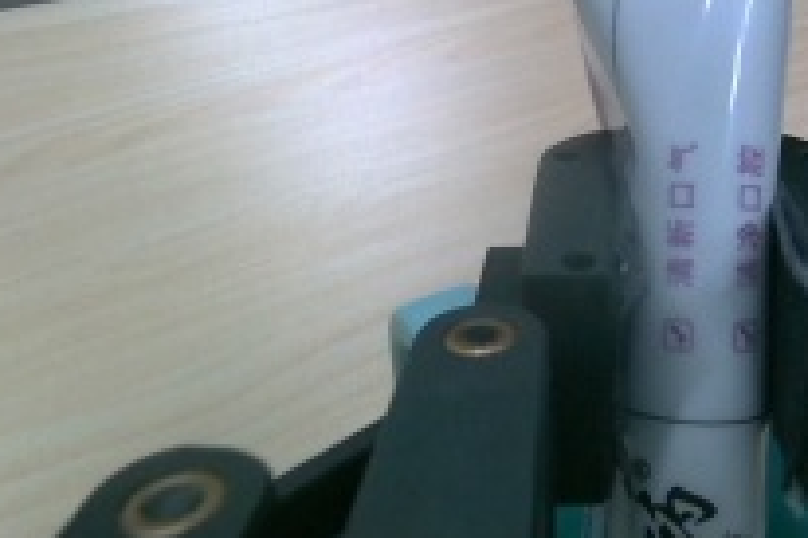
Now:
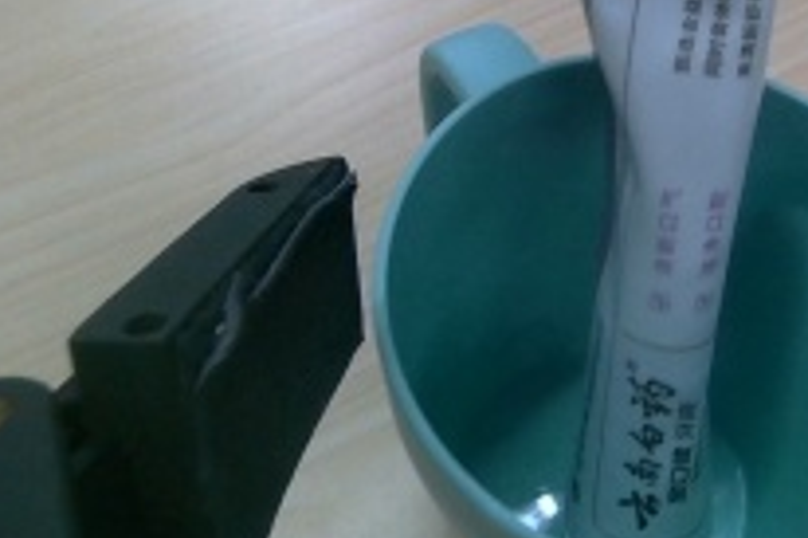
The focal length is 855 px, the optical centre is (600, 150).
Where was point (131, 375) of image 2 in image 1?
on the gripper
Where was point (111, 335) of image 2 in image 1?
on the gripper
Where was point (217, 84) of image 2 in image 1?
[224, 330]
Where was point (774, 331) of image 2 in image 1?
out of view
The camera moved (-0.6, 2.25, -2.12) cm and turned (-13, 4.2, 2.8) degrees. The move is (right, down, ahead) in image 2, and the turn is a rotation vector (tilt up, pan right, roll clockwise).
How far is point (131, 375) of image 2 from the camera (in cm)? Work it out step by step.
Same point in image 1: it moves with the camera, so can't triangulate
Estimated depth ≈ 6.1 cm
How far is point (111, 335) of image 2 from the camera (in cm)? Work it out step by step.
Same point in image 1: it moves with the camera, so can't triangulate
Estimated depth ≈ 6.0 cm
